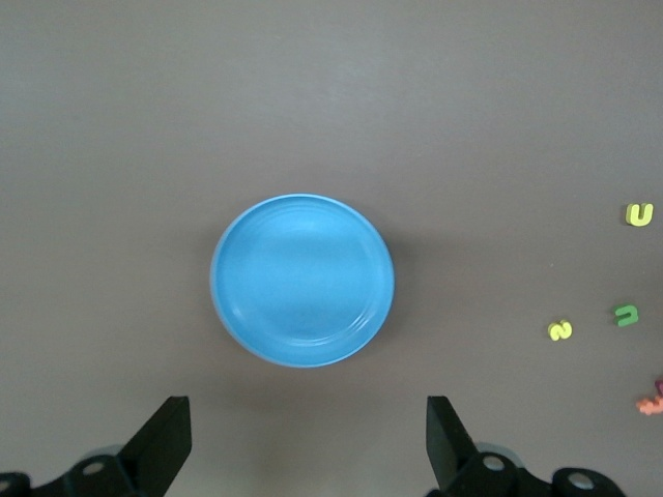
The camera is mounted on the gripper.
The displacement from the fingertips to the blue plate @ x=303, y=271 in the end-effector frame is 1.0 in to the left, 0.6 in up and 11.4 in forward.
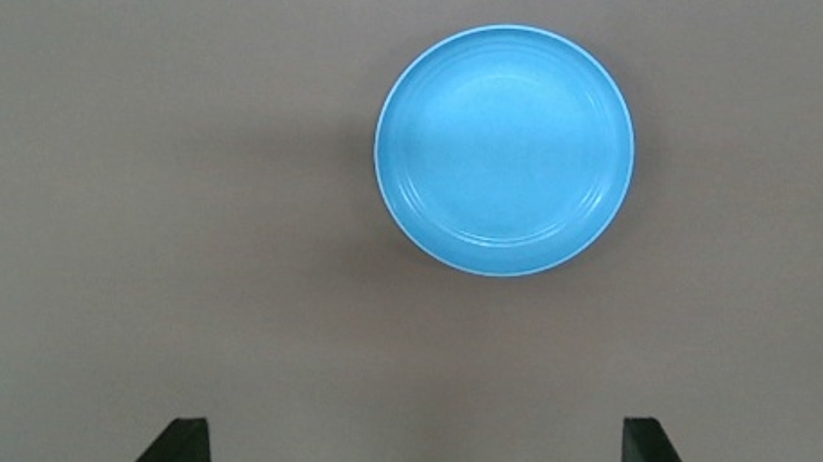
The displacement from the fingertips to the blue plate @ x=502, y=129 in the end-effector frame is 1.6 in to the right, 2.3 in up and 15.3 in forward.
